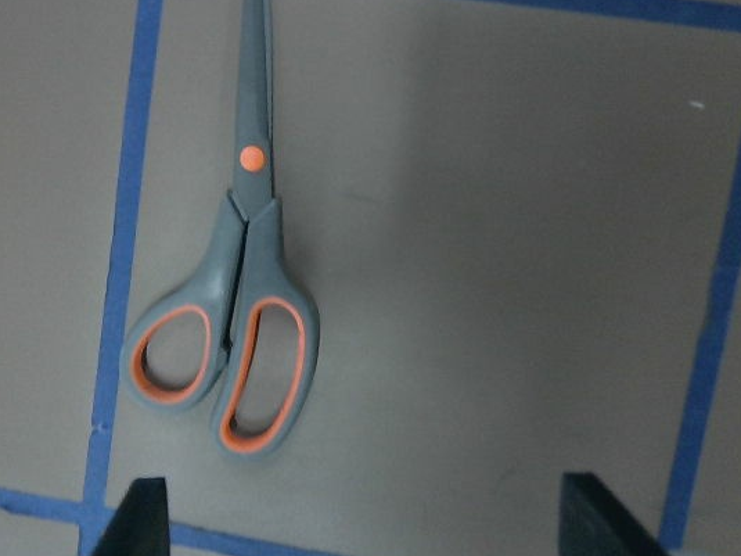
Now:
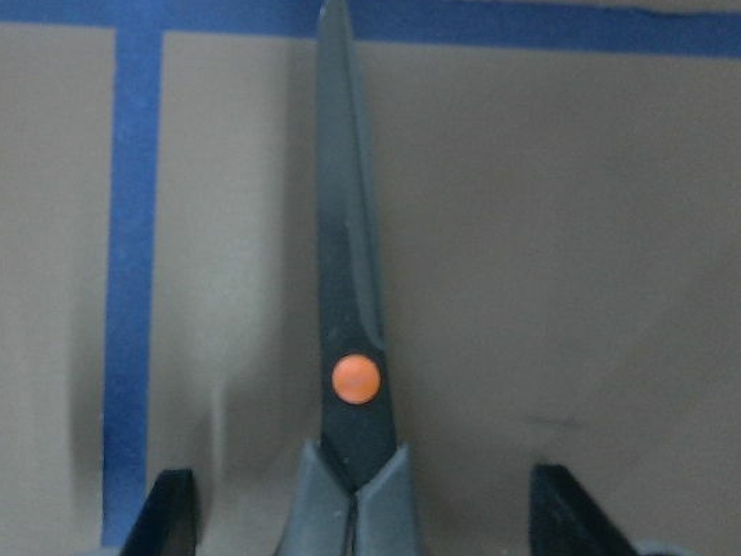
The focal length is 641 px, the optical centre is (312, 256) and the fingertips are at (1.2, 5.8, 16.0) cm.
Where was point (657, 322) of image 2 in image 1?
[420, 143]
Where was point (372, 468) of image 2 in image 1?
[257, 207]
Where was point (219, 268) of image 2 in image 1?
[187, 97]
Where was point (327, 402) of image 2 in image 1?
[236, 170]
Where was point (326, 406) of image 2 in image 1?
[235, 172]
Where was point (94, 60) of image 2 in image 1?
out of view
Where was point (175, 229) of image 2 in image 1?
[165, 72]
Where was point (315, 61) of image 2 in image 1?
out of view
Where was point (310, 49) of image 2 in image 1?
out of view
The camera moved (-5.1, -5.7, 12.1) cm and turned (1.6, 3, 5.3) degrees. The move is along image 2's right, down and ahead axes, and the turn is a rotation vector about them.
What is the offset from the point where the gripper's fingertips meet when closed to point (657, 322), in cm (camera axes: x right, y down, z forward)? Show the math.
Match in image 1: (420, 143)
Lens distortion: small
With the camera's turn undone = (420, 143) rotated by (-1.6, -3, -5.3) degrees = (375, 154)
Disparity in x = 375 - 657 = -282 px
Pixels from centre = 375 - 312 = 63 px
Depth = (focal length · move right - pixels from centre · move ahead) / disparity = (641 · (-5.1) - 63 · 12.1) / (-282) = (-3269.1 - 762.3) / (-282) = -4031.4 / (-282) = 14.3 cm
Right of the camera = (x - centre x) · depth / focal length = (657 - 312) · 14.3 / 641 = 7.7 cm
Down from the camera = (y - centre y) · depth / focal length = (322 - 256) · 14.3 / 641 = 1.5 cm
From the fingertips = (right, down, depth) - fingertips = (7.7, 1.5, 14.3) - (1.2, 5.8, 16.0) = (6.5, -4.3, -1.7) cm
Between the fingers? no
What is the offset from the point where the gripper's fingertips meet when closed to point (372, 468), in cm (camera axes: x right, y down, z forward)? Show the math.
Match in image 1: (257, 207)
Lens distortion: small
With the camera's turn undone = (257, 207) rotated by (-1.6, -3, -5.3) degrees = (220, 232)
Disparity in y = 232 - 468 = -236 px
Pixels from centre = 232 - 256 = -24 px
Depth = (focal length · move down - pixels from centre · move ahead) / disparity = (641 · (-5.7) - (-24) · 12.1) / (-236) = (-3653.7 - (-290.4)) / (-236) = -3363.3 / (-236) = 14.3 cm
Right of the camera = (x - centre x) · depth / focal length = (372 - 312) · 14.3 / 641 = 1.3 cm
Down from the camera = (y - centre y) · depth / focal length = (468 - 256) · 14.3 / 641 = 4.7 cm
From the fingertips = (right, down, depth) - fingertips = (1.3, 4.7, 14.3) - (1.2, 5.8, 16.0) = (0.1, -1.1, -1.7) cm
Between the fingers? maybe
